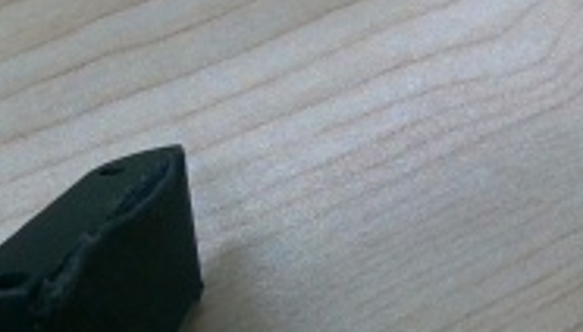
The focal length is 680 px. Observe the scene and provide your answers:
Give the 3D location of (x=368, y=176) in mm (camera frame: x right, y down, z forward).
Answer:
(12, 2, 108)

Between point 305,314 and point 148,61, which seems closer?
point 305,314

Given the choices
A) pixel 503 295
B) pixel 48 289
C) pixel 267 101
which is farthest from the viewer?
pixel 267 101

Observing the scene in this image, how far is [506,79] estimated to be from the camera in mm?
112

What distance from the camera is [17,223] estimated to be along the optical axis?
0.370 ft

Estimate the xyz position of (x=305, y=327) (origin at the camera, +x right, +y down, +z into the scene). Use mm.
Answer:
(2, 23, 98)

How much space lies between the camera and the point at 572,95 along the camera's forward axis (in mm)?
109

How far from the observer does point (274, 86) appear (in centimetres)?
11.8

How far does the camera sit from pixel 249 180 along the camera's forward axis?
111 millimetres

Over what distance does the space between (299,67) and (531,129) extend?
1.60 inches

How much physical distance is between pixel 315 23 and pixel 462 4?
0.087 ft

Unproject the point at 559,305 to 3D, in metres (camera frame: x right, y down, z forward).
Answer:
(0.039, 0.020, 0.093)

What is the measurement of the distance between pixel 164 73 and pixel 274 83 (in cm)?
1.9

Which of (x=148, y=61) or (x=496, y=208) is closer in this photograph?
(x=496, y=208)

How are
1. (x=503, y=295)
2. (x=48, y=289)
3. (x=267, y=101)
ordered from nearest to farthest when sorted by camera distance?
(x=48, y=289) < (x=503, y=295) < (x=267, y=101)

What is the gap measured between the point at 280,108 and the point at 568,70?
0.049 m

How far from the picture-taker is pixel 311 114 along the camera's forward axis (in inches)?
4.51

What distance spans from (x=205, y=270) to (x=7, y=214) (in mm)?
33

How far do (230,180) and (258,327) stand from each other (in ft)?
0.080

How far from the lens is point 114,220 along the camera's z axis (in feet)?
0.249

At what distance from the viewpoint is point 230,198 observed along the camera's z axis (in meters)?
0.110

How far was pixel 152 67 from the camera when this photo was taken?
0.123m

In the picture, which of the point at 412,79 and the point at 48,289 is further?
the point at 412,79
